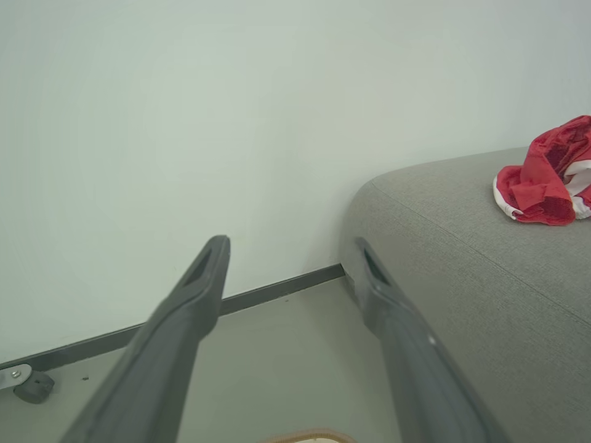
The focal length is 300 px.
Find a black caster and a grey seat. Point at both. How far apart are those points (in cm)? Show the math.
Black caster: at (34, 386), depth ≈ 53.9 cm
Grey seat: at (506, 276), depth ≈ 39.0 cm
Gap in the image plane ≈ 79.8 cm
Depth gap = 53.9 − 39.0 = 14.9 cm
Straight-line distance = √(gap in the image plane² + depth gap²) = √(79.8² + 14.9²) = 81.2 cm
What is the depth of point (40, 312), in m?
0.551
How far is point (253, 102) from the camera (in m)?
0.518
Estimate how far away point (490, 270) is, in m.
0.404
